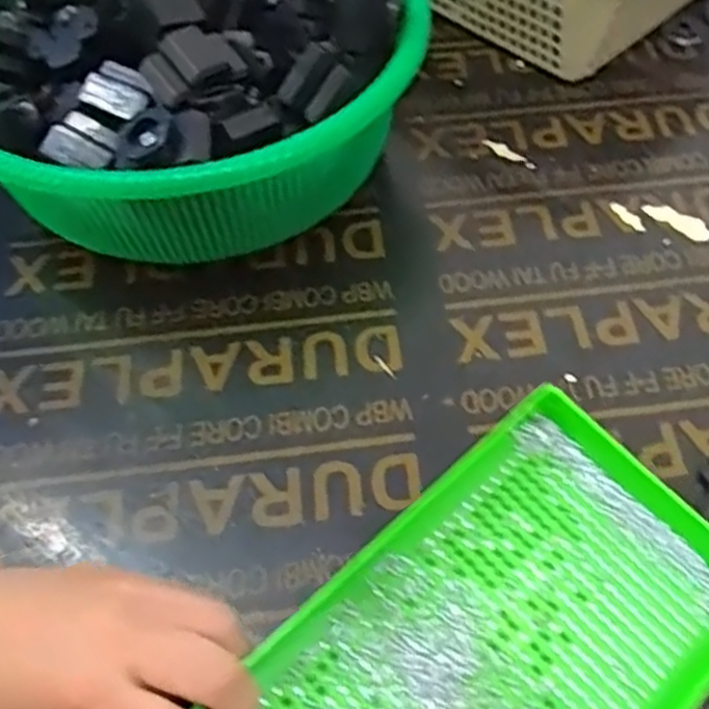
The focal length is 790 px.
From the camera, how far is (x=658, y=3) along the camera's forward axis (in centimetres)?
70.4

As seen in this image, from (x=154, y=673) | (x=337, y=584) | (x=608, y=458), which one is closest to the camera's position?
(x=154, y=673)

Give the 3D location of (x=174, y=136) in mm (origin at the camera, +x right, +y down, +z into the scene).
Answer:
(-100, -121, 464)

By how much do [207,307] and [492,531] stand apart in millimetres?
255

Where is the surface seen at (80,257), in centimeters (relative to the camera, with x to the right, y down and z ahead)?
(-18.8, -6.5, 57.0)

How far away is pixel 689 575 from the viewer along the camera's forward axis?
376 millimetres

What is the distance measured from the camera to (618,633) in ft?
1.19

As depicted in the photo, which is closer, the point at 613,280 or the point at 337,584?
the point at 337,584

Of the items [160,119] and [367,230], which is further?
[367,230]

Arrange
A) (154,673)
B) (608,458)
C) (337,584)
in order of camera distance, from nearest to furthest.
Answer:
(154,673)
(337,584)
(608,458)

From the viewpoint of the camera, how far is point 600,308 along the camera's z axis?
52.7cm

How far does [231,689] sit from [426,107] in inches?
20.13

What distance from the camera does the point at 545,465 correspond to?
405mm

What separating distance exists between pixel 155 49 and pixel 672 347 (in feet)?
1.23

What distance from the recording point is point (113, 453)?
48.3 centimetres

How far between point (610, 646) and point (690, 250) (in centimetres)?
31.2

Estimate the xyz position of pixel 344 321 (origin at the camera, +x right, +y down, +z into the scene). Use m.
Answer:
(-0.005, -0.020, 0.533)

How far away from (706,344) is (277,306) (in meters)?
0.28

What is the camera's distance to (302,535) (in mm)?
444

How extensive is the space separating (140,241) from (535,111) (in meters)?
0.34

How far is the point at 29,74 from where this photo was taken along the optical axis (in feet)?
1.81

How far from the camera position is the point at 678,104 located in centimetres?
64.7

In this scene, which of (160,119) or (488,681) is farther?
(160,119)
